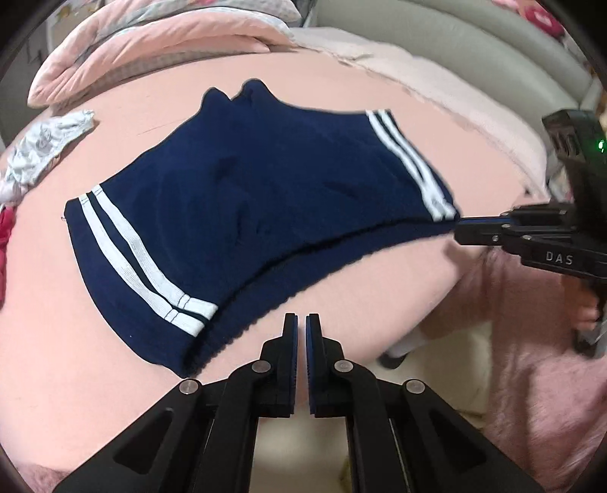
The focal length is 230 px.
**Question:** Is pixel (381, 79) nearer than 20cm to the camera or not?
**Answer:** no

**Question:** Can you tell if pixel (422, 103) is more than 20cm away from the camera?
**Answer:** yes

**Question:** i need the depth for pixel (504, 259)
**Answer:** approximately 13.8cm

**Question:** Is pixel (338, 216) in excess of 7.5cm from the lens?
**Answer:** yes

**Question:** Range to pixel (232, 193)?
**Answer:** approximately 17.2cm

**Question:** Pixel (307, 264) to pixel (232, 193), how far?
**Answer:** approximately 8.0cm

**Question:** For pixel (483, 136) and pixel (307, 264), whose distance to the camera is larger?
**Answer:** pixel (483, 136)

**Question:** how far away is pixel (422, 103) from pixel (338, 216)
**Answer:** approximately 51.3cm

